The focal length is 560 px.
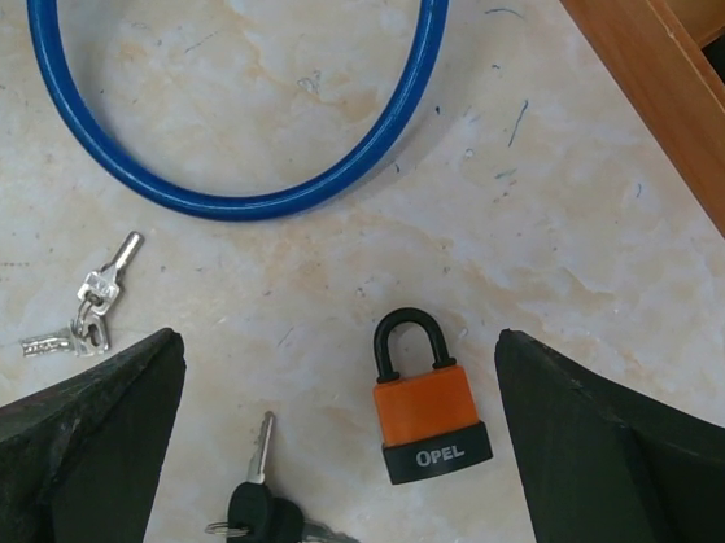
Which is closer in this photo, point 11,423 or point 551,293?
point 11,423

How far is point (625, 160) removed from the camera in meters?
0.269

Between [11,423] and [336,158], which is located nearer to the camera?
[11,423]

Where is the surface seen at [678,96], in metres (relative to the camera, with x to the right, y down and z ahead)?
(0.135, -0.075, 0.238)

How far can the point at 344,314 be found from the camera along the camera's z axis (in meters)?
0.263

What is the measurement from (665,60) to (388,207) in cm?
13.3

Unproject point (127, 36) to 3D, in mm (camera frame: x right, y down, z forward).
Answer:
(-113, -113, 266)

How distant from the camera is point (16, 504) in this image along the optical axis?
0.240 ft

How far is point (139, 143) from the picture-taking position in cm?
26.5

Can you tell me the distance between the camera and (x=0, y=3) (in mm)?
266

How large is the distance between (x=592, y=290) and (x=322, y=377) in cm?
13.4

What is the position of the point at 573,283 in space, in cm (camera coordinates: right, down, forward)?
(10.0, 0.5, 26.6)

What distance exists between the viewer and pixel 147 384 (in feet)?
0.392

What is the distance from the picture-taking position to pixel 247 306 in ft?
0.862

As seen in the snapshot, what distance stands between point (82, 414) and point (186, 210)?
0.574 ft

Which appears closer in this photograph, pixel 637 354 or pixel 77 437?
pixel 77 437

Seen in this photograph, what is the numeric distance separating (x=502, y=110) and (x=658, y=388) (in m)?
0.151

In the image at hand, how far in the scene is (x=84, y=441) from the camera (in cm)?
9.2

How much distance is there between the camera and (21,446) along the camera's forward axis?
0.246ft

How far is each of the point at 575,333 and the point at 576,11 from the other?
15.4cm

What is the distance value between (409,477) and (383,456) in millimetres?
26
